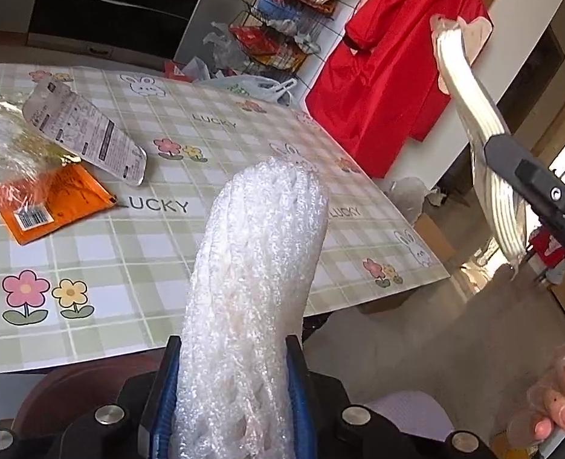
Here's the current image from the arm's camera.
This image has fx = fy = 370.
Query: What's the depth of the surface at (72,185) in this frame in cm? Roughly is fine.
Result: Approx. 35 cm.
Query: What's the distance between the surface at (394,264) and the surface at (351,225) in cm? Roughly is fine.
Result: Approx. 10 cm.
Query: Check whether the distance from the camera to the surface at (516,50) is below 200 cm.
Result: Yep.
Query: Does the surface at (520,235) appear closer to the camera than the surface at (470,381) in this picture?
Result: Yep.
Query: distance from camera to the surface at (351,225) in cm? Roughly is fine.
Result: Approx. 63 cm.
Query: What distance is the surface at (516,127) from the camera at in cm? Roughly is fine.
Result: Approx. 337 cm.
